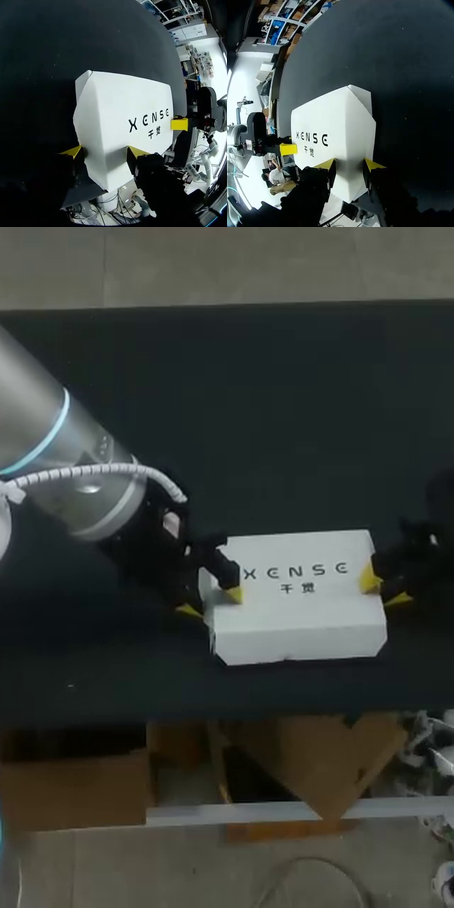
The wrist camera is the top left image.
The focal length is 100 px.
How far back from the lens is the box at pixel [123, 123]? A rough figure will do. 108 mm
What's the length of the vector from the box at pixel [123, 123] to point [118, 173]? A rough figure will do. 66 mm
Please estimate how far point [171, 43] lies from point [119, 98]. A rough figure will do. 637 mm
